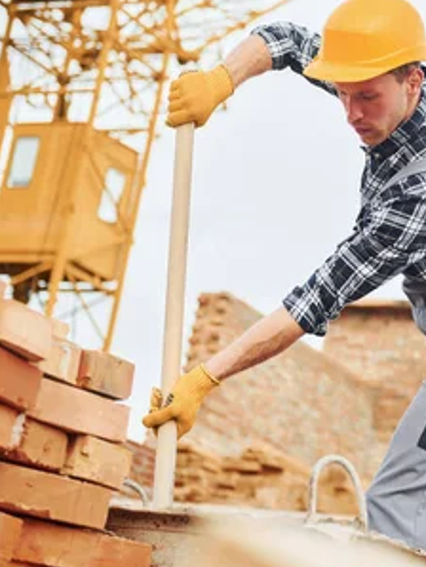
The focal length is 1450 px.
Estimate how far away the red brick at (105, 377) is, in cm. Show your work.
Edges: (78, 366), (132, 385)
True size ≈ 13.6 cm
Apparent size = sqrt((132 - 78)^2 + (385 - 366)^2) = 57 px
Distance = focal length * true size / apparent size = 1450 * 13.6 / 57 = 346.0 cm
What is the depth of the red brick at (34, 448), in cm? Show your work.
Edges: (17, 438), (66, 456)
True size ≈ 11.7 cm
Apparent size = sqrt((66 - 17)^2 + (456 - 438)^2) = 52 px
Distance = focal length * true size / apparent size = 1450 * 11.7 / 52 = 326.2 cm
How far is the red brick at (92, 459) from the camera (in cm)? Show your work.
Edges: (67, 452), (130, 470)
True size ≈ 15.2 cm
Apparent size = sqrt((130 - 67)^2 + (470 - 452)^2) = 66 px
Distance = focal length * true size / apparent size = 1450 * 15.2 / 66 = 333.9 cm
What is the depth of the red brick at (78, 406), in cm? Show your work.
Edges: (36, 398), (128, 429)
True size ≈ 22.4 cm
Apparent size = sqrt((128 - 36)^2 + (429 - 398)^2) = 97 px
Distance = focal length * true size / apparent size = 1450 * 22.4 / 97 = 334.8 cm
